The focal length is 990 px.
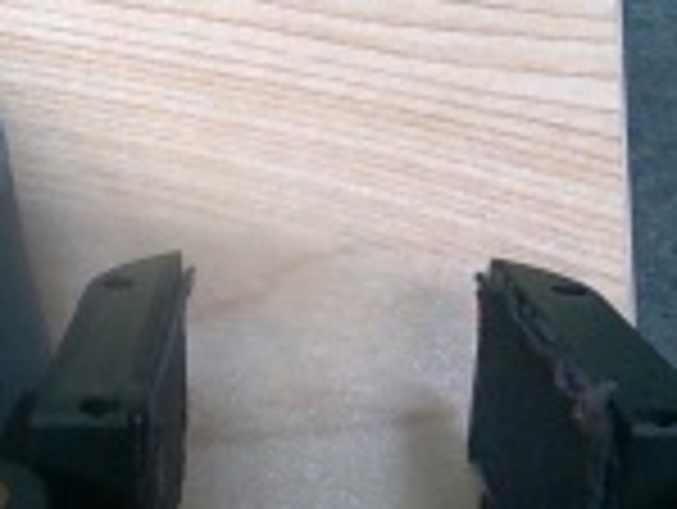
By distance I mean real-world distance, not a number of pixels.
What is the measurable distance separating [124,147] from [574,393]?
0.250ft

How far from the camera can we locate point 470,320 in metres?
0.123

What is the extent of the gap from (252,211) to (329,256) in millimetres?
12

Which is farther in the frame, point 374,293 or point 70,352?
point 374,293

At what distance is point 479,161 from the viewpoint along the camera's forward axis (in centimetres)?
13.7

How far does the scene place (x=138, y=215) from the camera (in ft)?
0.412

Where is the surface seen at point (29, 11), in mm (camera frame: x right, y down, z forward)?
(-45, -36, 142)

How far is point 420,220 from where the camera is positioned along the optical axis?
130 mm

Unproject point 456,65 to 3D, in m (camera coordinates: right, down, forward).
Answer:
(0.016, -0.027, 0.146)

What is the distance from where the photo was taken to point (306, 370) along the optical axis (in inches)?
4.61

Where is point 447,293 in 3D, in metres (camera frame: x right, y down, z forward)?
(0.013, 0.005, 0.125)

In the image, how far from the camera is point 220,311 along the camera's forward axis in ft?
0.393

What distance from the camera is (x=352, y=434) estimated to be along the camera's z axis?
11.3 cm

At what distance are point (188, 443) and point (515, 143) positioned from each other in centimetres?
6.2

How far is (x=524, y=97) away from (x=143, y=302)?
77 millimetres

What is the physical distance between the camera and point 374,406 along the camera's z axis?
0.116 meters

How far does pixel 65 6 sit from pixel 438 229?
64 millimetres

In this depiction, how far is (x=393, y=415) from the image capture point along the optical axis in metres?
0.115

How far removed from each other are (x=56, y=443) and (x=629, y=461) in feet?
0.131
